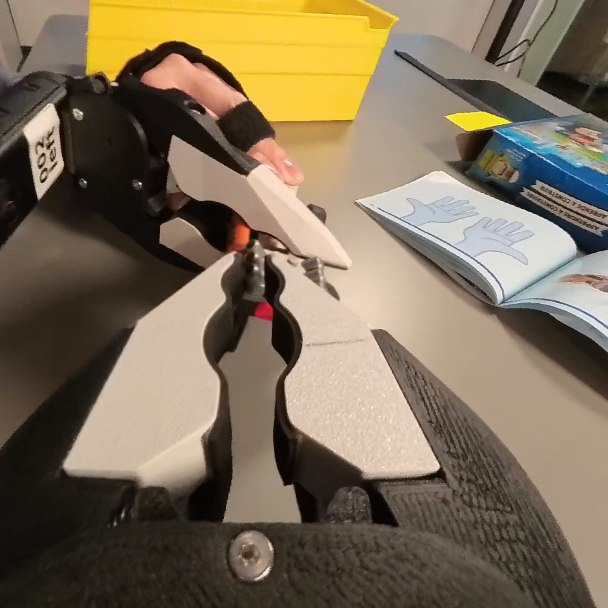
- How far away from the viewer does the point at <500, 79> sit? In mm, please. Tell me briefly.
- Roughly 669 mm.
- distance from camera to the point at <319, 151>? In mm, please. Tell me briefly.
- About 382 mm from the camera.
- nearer the camera? the point at <163, 124> or the point at <406, 431>
Tell me briefly.
- The point at <406, 431>, I think.
- quick q: the point at <17, 123> farther from cam than the point at <194, 260>? Return a boolean.
- False
- Could you tell me how far apart the point at <194, 260> and the point at <158, 170> really are? In mm, please. Tell me briefly.
- Just about 52 mm.
- Measure how far the point at <406, 431> and the point at <319, 151> are from each other. In mm, please. Tell me briefly.
- Just about 356 mm.
